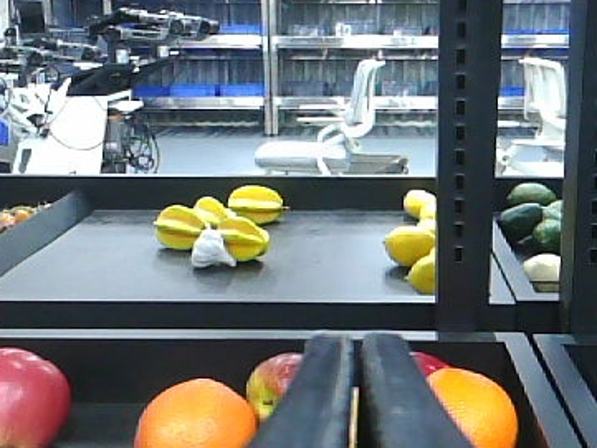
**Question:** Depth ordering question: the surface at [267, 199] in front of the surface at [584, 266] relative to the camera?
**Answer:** no

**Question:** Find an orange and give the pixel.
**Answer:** [195, 438]

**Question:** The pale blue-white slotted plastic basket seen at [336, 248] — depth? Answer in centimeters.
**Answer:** not visible

